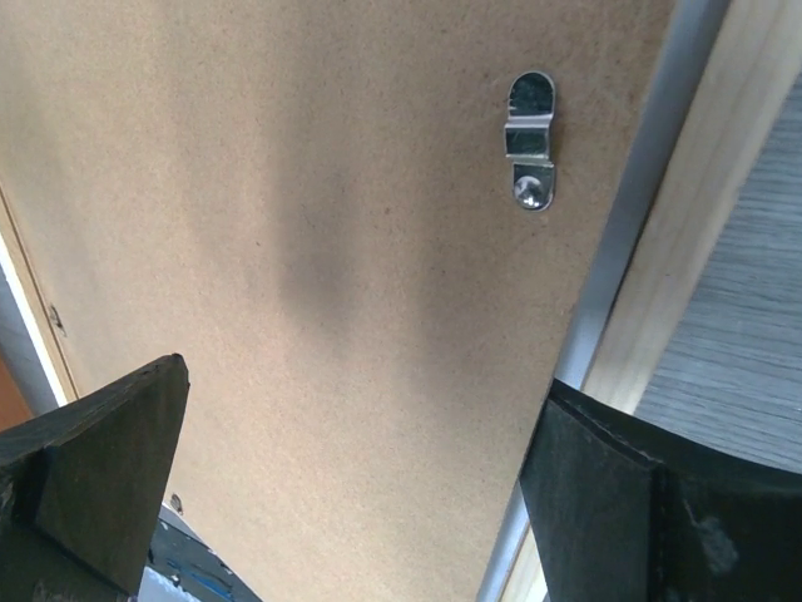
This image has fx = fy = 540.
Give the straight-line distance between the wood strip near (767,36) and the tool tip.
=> 118 mm
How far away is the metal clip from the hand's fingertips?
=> 75 mm
